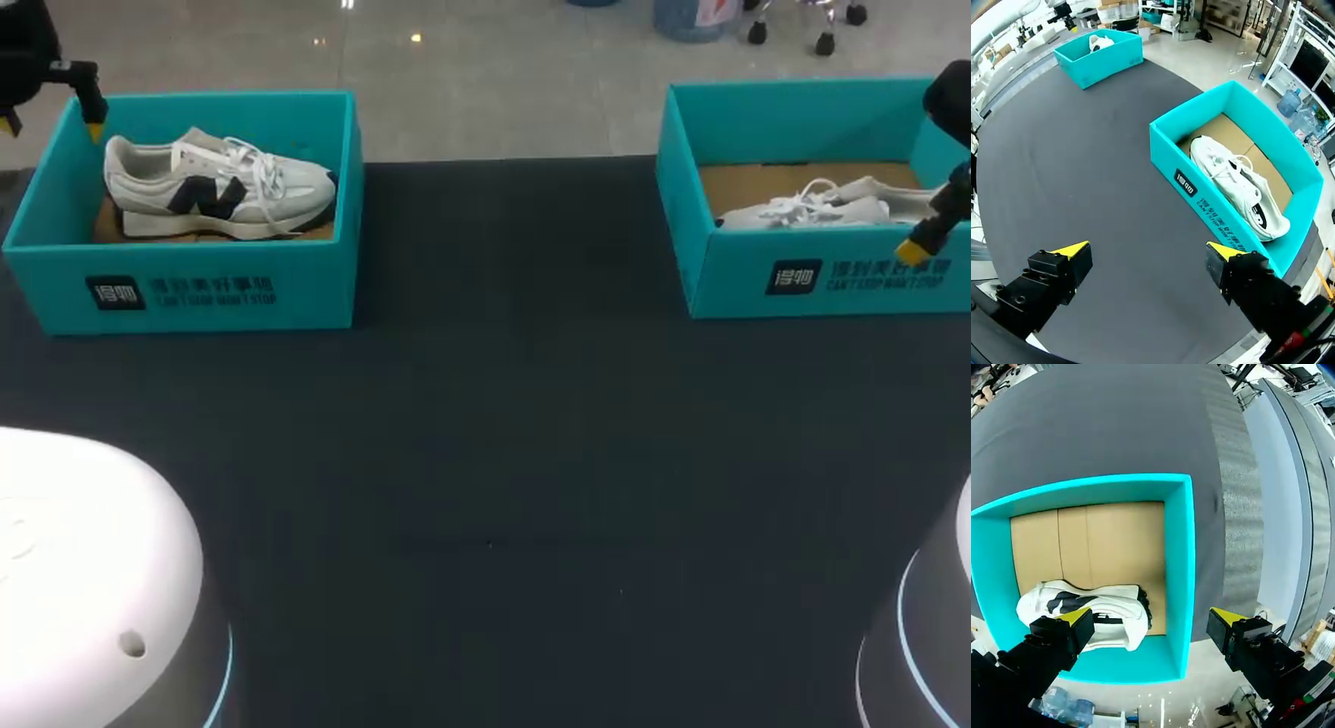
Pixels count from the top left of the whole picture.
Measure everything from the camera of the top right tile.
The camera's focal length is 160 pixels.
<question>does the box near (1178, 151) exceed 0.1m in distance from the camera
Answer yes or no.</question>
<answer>Yes.</answer>
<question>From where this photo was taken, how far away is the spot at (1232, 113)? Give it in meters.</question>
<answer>Approx. 0.415m.</answer>
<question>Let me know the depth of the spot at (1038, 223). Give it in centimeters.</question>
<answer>Approx. 33.9cm.</answer>
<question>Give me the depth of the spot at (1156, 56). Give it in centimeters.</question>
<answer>Approx. 191.3cm.</answer>
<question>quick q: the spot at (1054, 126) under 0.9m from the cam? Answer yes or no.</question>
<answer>Yes.</answer>
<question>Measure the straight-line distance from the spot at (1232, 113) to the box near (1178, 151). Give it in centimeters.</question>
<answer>Approx. 30.9cm.</answer>
